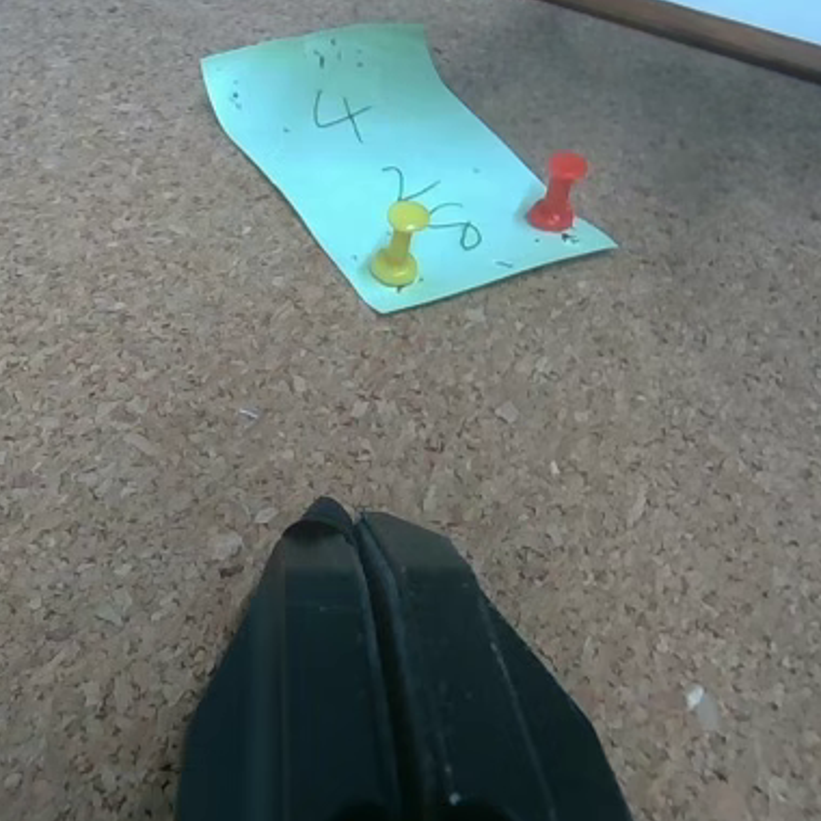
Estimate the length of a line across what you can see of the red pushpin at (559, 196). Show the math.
Physical span ≈ 1.4 cm
Edges: (546, 229), (578, 154)
Span in the image = sqrt((578 - 546)^2 + (229 - 154)^2) = 82 px
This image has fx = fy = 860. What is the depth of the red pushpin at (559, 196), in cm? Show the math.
Depth = focal length * physical span / span in the image = 860 * 1.4 / 82 = 14.7 cm
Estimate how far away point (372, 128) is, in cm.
17.1
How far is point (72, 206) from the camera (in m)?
0.146
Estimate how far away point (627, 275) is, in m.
0.149
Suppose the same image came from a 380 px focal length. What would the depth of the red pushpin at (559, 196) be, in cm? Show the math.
Depth = focal length * physical span / span in the image = 380 * 1.4 / 82 = 6.5 cm
